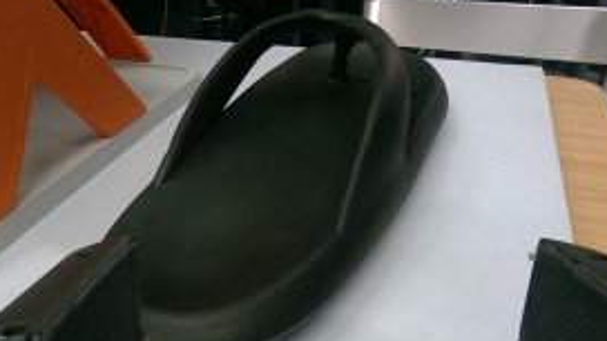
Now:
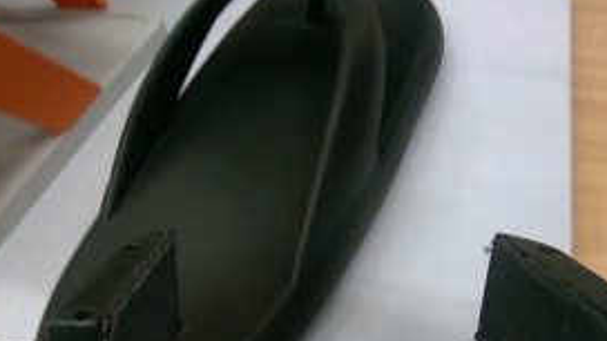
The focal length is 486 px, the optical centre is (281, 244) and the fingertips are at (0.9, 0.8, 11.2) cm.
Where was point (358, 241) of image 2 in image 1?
[384, 227]
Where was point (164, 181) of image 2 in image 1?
[211, 163]
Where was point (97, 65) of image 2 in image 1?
[141, 96]
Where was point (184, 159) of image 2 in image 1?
[228, 151]
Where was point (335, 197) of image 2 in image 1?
[372, 176]
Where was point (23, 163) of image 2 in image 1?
[71, 156]
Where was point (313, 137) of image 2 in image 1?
[343, 145]
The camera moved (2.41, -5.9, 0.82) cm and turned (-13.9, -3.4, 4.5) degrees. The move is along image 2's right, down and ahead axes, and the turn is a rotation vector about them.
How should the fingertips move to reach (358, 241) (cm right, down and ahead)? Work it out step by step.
Same point in image 1: (384, 227)
Lens distortion: small
With the camera's turn undone = (384, 227) rotated by (13.9, 3.4, -4.5) degrees = (413, 95)
Disparity in y = 95 - 241 = -146 px
Pixels from centre = 95 - 244 = -149 px
Depth = (focal length * move down - pixels from centre * move ahead) / disparity = (486 * (-5.9) - (-149) * 0.82) / (-146) = (-2867.4 - (-122.18)) / (-146) = -2745.22 / (-146) = 18.8 cm
Right of the camera = (x - centre x) * depth / focal length = (358 - 281) * 18.8 / 486 = 3.0 cm
Down from the camera = (y - centre y) * depth / focal length = (241 - 244) * 18.8 / 486 = -0.1 cm
Offset = (right, down, depth) - fingertips = (3.0, -0.1, 18.8) - (0.9, 0.8, 11.2) = (2.1, -0.9, 7.6) cm
Between the fingers? no
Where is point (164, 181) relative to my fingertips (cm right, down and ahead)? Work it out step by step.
Same point in image 1: (211, 163)
Lens distortion: small
With the camera's turn undone = (211, 163) rotated by (13.9, 3.4, -4.5) degrees = (225, 40)
Disparity in y = 40 - 181 = -141 px
Pixels from centre = 40 - 244 = -204 px
Depth = (focal length * move down - pixels from centre * move ahead) / disparity = (486 * (-5.9) - (-204) * 0.82) / (-141) = (-2867.4 - (-167.28)) / (-141) = -2700.12 / (-141) = 19.1 cm
Right of the camera = (x - centre x) * depth / focal length = (164 - 281) * 19.1 / 486 = -4.6 cm
Down from the camera = (y - centre y) * depth / focal length = (181 - 244) * 19.1 / 486 = -2.5 cm
Offset = (right, down, depth) - fingertips = (-4.6, -2.5, 19.1) - (0.9, 0.8, 11.2) = (-5.5, -3.3, 7.9) cm
Between the fingers? no
